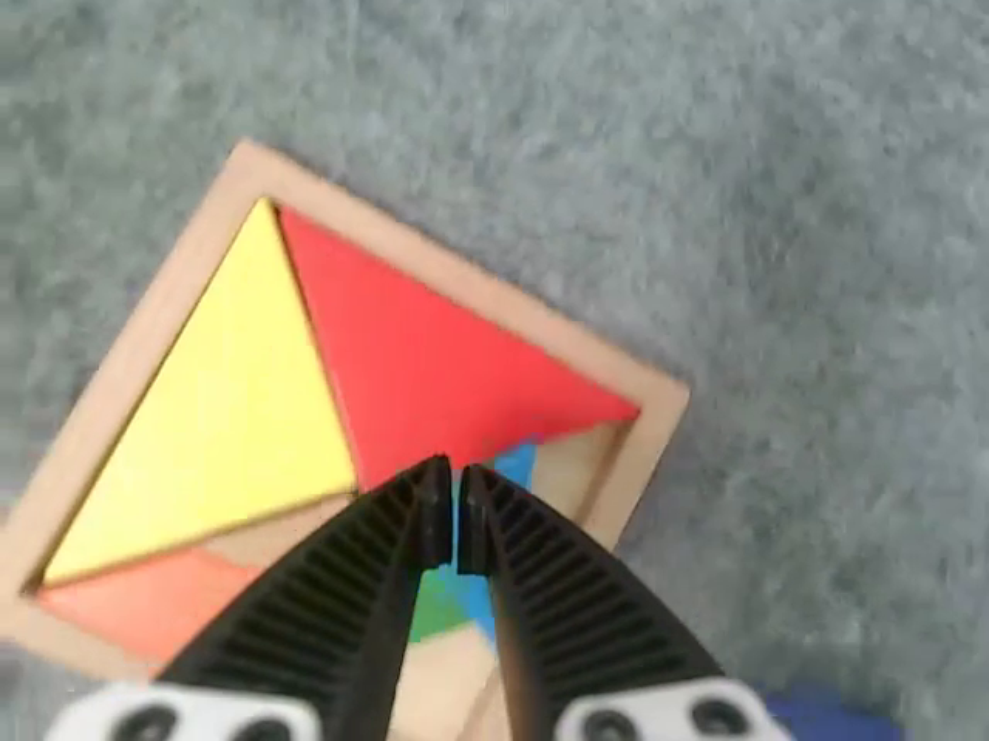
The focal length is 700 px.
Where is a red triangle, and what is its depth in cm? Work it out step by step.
Pixel: (430, 378)
Edge pixels: (362, 484), (461, 307)
Apparent size = sqrt((461 - 362)^2 + (484 - 307)^2) = 203 px
True size: about 4.7 cm
Distance = focal length * true size / apparent size = 700 * 4.7 / 203 = 16.2 cm
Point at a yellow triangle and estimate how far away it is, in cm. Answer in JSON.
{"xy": [232, 440], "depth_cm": 15.7}
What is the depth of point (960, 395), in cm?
19.2
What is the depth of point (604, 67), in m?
0.181
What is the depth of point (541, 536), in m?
0.108
